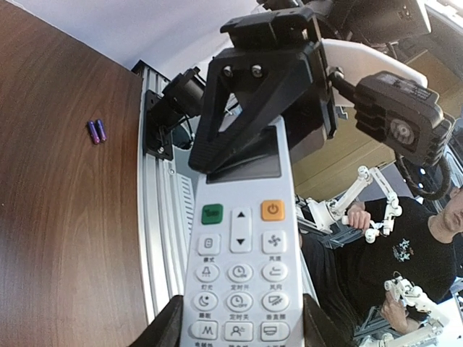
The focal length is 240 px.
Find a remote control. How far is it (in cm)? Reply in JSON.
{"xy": [243, 296], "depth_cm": 8.1}
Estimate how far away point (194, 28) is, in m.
0.543
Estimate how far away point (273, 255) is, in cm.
8.9
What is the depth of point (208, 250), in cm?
9.4
